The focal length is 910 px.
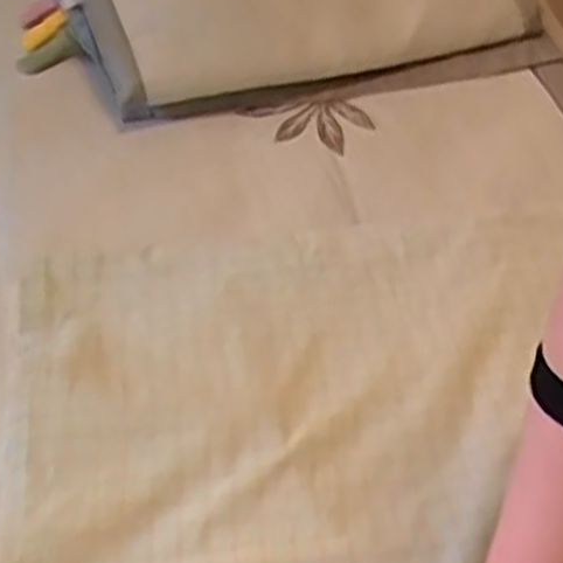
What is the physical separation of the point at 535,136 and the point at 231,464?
519mm

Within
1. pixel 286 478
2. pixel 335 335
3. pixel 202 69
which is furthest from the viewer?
pixel 202 69

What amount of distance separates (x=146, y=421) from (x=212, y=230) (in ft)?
0.724

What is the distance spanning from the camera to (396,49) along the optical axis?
998 millimetres

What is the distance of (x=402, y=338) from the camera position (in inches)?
29.59

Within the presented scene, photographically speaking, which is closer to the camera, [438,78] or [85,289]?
[85,289]

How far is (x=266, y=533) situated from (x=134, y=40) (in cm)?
50.8

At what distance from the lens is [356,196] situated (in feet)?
2.878

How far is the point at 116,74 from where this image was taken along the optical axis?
2.922 ft

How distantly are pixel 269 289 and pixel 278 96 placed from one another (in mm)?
288

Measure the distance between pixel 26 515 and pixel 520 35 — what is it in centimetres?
75.8

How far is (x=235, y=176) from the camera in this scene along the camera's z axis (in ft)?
2.917

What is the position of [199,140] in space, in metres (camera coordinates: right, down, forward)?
(-0.082, -0.141, 0.922)

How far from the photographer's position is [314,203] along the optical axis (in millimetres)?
865

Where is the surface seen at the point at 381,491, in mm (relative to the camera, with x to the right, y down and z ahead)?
(73, 152, 661)

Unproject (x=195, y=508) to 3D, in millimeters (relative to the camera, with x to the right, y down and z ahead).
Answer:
(-59, 157, 641)

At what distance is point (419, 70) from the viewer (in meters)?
1.002

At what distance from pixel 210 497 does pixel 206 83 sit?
45.8 centimetres

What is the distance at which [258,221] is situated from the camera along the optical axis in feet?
2.787

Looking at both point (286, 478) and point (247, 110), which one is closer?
point (286, 478)

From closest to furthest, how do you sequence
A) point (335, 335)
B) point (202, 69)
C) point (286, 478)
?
1. point (286, 478)
2. point (335, 335)
3. point (202, 69)

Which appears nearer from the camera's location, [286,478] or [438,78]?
[286,478]

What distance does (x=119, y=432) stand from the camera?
2.183ft
